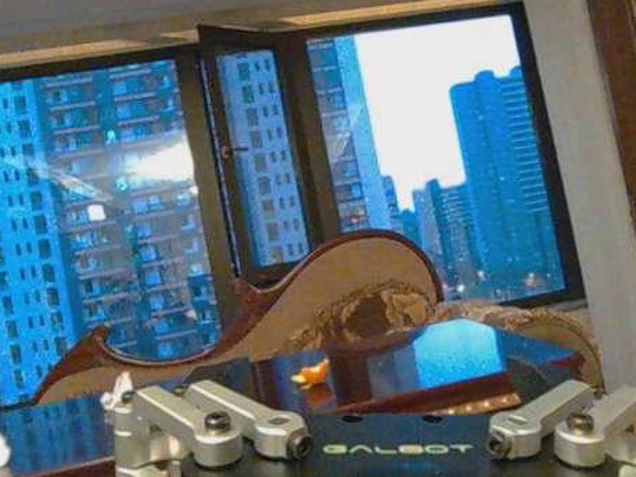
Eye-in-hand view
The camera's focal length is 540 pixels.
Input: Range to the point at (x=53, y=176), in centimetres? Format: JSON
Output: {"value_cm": 286.4}
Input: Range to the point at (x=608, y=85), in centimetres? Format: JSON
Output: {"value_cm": 190.6}
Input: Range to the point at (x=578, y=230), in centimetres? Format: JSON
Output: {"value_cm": 233.1}
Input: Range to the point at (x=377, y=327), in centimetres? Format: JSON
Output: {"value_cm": 185.2}
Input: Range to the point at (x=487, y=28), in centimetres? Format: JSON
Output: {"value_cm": 309.1}
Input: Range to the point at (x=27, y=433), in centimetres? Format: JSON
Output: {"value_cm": 74.0}
